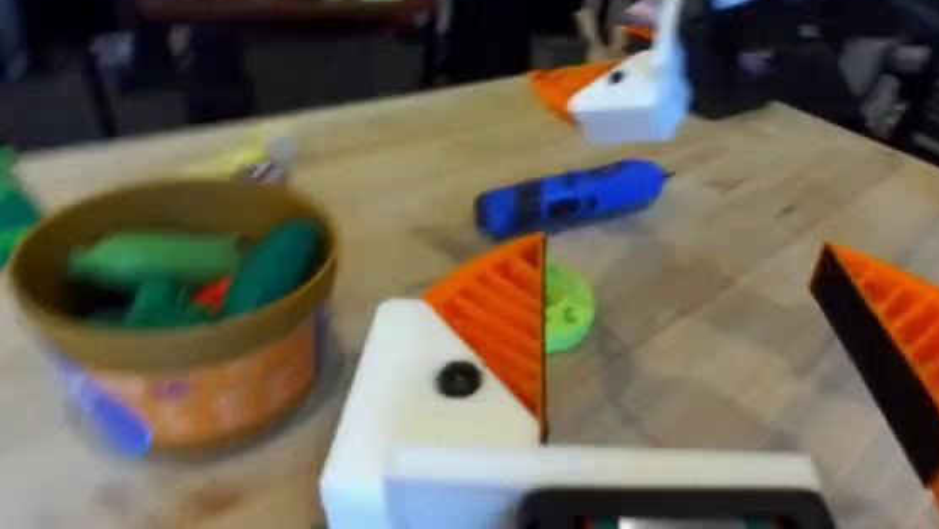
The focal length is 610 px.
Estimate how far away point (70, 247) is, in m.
0.307
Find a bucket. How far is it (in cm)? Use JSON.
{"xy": [178, 391], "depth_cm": 27.0}
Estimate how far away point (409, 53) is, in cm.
365.7
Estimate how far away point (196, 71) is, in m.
1.437
